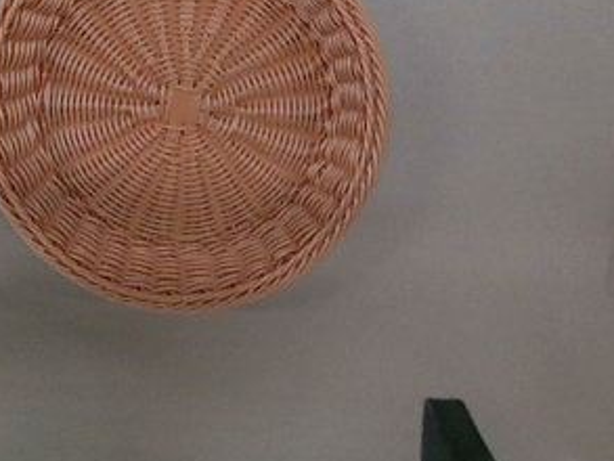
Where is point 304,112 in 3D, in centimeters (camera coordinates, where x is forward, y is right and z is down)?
(61.2, -0.2, -9.0)

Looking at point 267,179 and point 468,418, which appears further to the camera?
point 267,179

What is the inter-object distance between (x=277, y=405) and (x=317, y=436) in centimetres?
4.5

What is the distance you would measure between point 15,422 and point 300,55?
37.9cm

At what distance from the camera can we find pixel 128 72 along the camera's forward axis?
59.0cm

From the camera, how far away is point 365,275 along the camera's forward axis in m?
0.67

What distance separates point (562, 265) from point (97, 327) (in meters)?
0.38

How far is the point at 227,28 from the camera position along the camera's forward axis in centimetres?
58.8

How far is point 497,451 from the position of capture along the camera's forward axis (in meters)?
0.73

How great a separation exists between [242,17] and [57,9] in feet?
0.44

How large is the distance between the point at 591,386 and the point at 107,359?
0.41 meters

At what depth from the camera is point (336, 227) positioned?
1.951 feet

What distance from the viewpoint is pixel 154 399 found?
0.68 meters

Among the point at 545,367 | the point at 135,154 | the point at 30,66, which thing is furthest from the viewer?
the point at 545,367

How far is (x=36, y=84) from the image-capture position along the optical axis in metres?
0.58

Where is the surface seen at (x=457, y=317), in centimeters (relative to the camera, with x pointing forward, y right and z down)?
(68.7, 12.3, 7.0)

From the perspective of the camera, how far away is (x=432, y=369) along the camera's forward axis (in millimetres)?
698

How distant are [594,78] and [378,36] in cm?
17.5

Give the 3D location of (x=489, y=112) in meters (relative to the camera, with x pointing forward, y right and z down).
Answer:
(0.642, 0.142, -0.094)

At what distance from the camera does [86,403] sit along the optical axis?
2.207ft

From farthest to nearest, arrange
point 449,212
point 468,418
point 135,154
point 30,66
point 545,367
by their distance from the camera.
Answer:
point 545,367, point 449,212, point 135,154, point 30,66, point 468,418

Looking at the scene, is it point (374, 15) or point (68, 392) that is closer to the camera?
point (374, 15)
